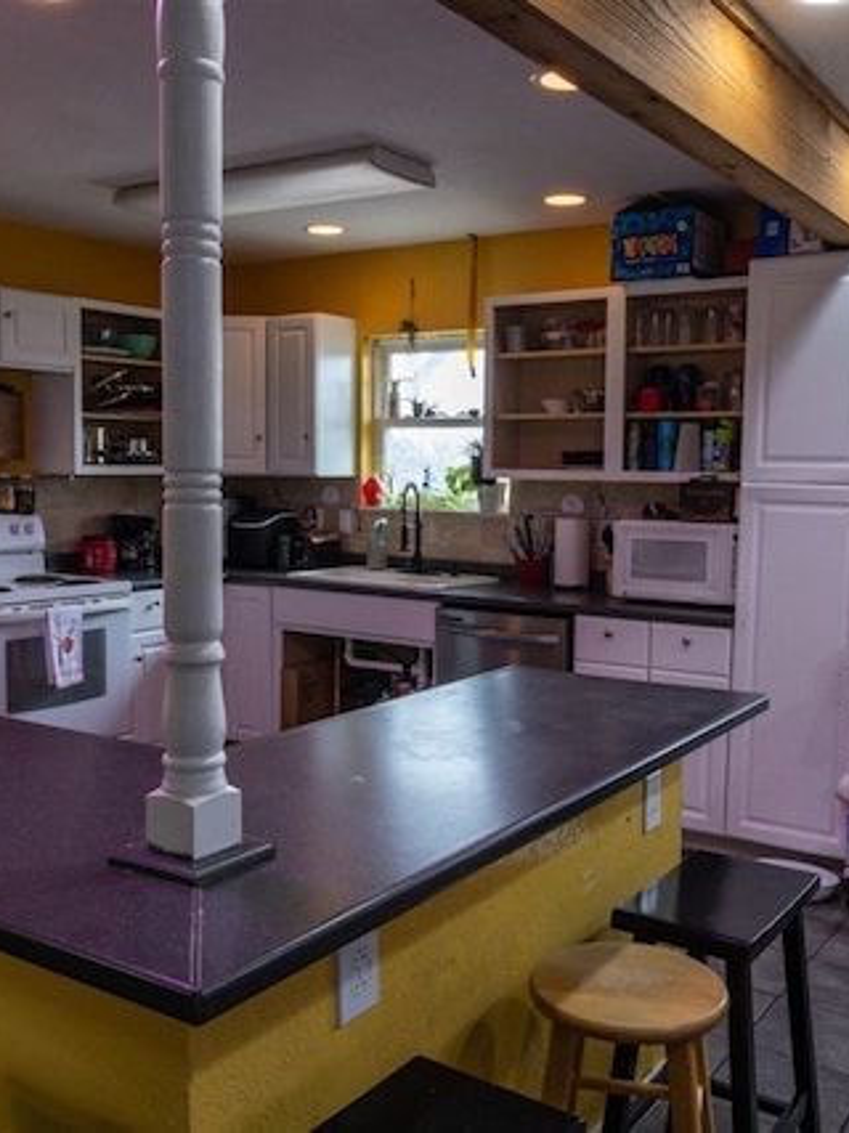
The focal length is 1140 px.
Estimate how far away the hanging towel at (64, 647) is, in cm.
450.0
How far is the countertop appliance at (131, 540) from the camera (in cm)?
547.3
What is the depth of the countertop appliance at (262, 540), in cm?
547.3
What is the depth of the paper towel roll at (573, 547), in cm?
473.8
